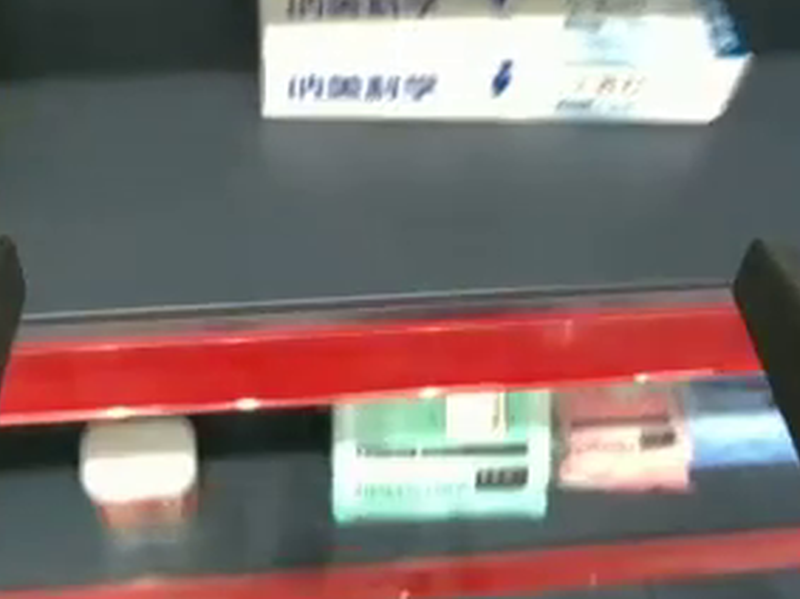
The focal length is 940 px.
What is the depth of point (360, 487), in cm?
72.5
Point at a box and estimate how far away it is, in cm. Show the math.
Position in the image: (470, 46)
Opposite edges: (260, 41), (743, 49)
Span in pixels = √((743 − 260)² + (49 − 41)²) = 483 px
Actual span ≈ 21.3 cm
Distance = focal length × actual span ÷ span in pixels = 940 × 21.3 ÷ 483 = 41.5 cm
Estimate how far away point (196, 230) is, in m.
0.396
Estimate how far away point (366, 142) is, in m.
0.427
